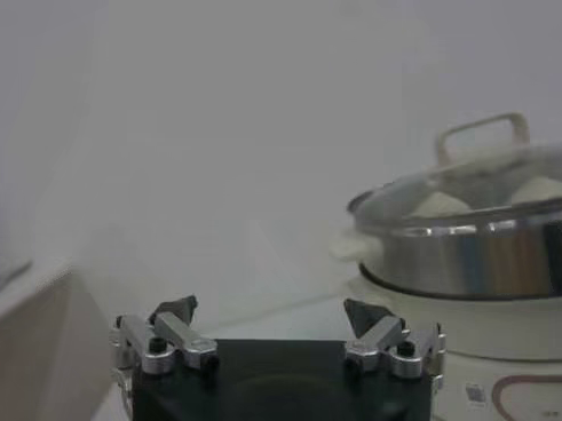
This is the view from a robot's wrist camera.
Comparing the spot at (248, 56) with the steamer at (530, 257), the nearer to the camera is the steamer at (530, 257).
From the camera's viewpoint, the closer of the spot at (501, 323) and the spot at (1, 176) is the spot at (501, 323).
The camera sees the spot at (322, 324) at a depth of 0.64 metres.
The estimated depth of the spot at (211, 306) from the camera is 0.73 metres.
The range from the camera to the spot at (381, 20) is 0.68 metres.
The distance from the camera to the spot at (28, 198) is 0.68 metres.
